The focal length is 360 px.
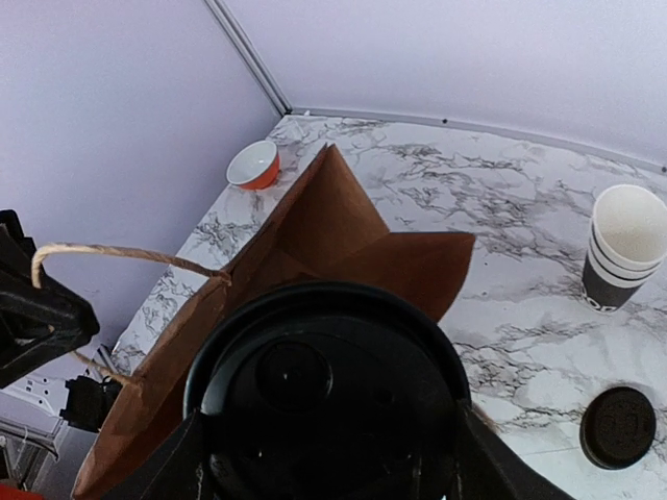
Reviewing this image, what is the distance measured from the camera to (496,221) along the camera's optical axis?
1.517ft

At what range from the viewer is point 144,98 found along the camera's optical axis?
628 millimetres

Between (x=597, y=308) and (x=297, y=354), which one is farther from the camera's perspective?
(x=597, y=308)

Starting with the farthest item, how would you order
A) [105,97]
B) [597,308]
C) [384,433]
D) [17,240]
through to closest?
1. [105,97]
2. [597,308]
3. [17,240]
4. [384,433]

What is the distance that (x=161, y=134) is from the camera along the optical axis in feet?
2.234

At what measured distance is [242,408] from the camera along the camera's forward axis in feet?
0.278

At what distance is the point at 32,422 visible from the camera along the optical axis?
570 mm

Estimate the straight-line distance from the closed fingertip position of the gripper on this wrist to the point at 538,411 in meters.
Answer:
0.343

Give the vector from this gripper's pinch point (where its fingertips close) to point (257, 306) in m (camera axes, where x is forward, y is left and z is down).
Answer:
(0.002, 0.019, -0.036)

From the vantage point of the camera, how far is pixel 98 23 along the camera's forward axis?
0.498m

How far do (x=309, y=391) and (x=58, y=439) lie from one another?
34.93 inches

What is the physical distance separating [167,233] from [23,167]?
13.95 inches

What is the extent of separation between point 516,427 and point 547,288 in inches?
6.78

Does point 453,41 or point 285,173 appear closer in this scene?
point 453,41

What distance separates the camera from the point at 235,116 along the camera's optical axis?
813 millimetres

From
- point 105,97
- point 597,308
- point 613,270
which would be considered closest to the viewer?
point 613,270

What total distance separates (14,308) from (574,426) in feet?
1.507

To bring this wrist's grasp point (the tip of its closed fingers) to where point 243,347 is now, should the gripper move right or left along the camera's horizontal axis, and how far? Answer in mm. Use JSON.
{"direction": "left", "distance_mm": 22}

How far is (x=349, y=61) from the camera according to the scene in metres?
0.645

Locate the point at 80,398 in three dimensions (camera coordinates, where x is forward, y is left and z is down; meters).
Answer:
(0.433, 0.377, 0.233)

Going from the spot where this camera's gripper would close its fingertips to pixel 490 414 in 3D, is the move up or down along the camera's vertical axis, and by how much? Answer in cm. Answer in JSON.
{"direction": "down", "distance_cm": 13.1}

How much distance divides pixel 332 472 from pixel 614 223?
12.70 inches

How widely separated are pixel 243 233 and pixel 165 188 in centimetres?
22.5

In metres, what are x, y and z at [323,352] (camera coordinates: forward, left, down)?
(0.088, 0.000, 0.027)

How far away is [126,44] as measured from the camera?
1.833 feet

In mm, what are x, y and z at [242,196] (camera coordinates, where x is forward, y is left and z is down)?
(737, 173, -106)
